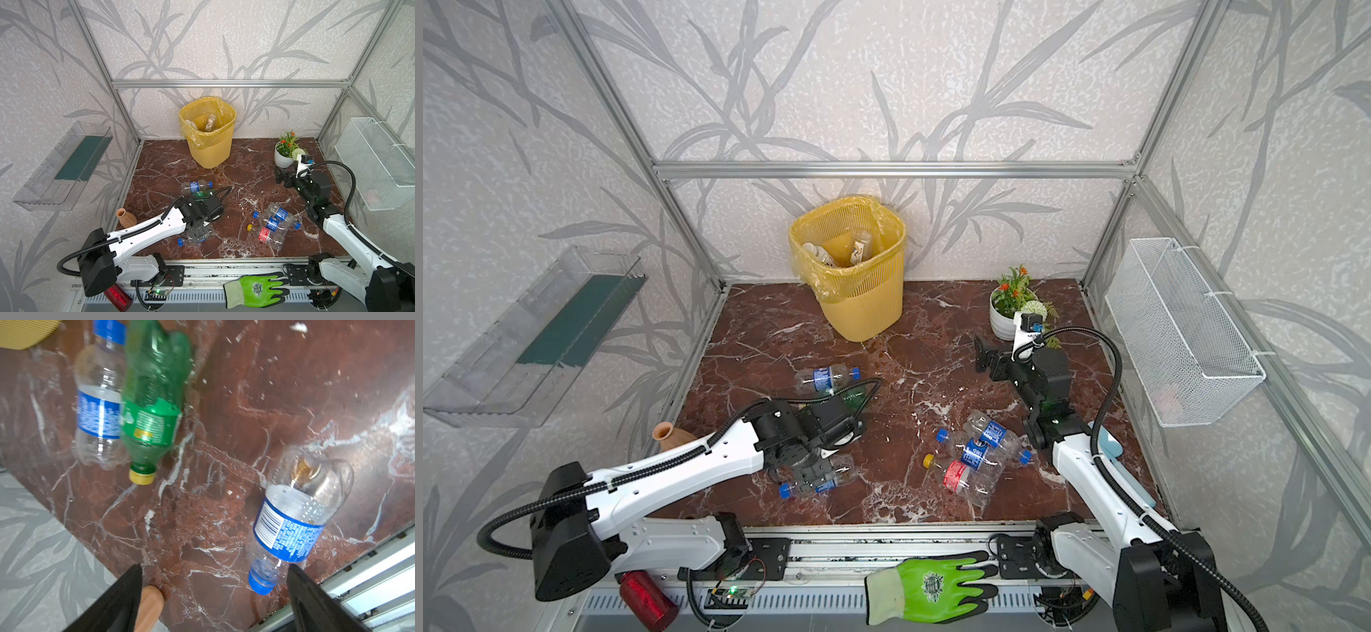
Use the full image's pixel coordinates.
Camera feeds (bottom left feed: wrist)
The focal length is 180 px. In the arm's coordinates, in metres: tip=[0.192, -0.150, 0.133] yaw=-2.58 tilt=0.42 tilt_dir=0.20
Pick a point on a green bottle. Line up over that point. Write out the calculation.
Green bottle: pixel (155, 401)
Where the gripper would land: (254, 487)
Gap right in the picture ≈ -0.089 m
Gap up in the picture ≈ 0.088 m
Picture right, in the arm's axes = (cos(yaw), sin(yaw)) = (cos(-2.58), sin(-2.58)) = (-0.846, -0.533)
Picture up, in the arm's axes = (-sin(yaw), cos(yaw)) = (0.533, -0.846)
Move = gap right * picture right + gap up * picture up = -0.089 * (-0.846, -0.533) + 0.088 * (0.533, -0.846) = (0.122, -0.027) m
New position = tip + move = (0.192, -0.150) + (0.122, -0.027) = (0.314, -0.177) m
Distance to move = sqrt(0.122^2 + (-0.027)^2) = 0.125 m
Lined up to begin with (within 0.02 m)? 0.125 >= 0.02, so no
